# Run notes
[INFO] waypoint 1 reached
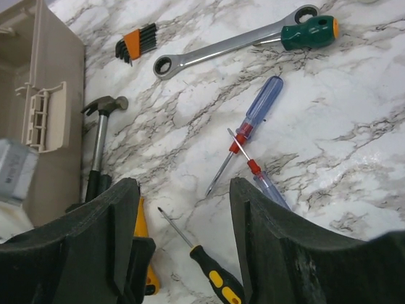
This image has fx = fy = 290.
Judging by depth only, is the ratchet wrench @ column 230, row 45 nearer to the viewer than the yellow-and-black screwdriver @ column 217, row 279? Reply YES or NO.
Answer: NO
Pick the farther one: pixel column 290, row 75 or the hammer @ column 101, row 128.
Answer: hammer @ column 101, row 128
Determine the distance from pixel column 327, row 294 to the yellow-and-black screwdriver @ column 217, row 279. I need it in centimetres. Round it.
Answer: 27
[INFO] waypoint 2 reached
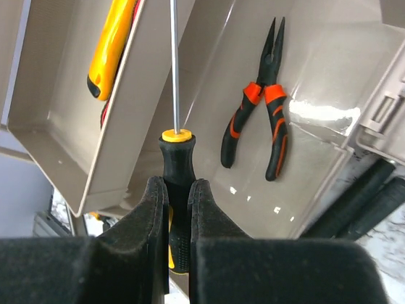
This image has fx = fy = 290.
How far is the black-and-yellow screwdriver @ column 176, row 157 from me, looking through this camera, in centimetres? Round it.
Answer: 13
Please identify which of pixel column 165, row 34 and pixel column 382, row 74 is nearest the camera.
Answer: pixel column 165, row 34
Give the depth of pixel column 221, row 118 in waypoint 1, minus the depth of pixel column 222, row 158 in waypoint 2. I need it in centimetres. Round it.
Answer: 5
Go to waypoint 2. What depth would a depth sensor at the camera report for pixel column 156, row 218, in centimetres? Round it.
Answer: 9
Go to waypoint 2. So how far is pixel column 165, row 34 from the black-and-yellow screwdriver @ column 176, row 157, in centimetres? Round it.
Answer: 11
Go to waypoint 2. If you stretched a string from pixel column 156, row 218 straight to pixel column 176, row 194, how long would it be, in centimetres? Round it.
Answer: 3
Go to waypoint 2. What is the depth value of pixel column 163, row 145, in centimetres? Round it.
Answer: 13
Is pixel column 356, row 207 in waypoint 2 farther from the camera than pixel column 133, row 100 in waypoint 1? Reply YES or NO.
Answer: NO
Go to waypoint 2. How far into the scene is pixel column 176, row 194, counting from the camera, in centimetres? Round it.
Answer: 12
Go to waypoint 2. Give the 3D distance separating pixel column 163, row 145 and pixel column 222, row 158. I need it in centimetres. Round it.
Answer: 19
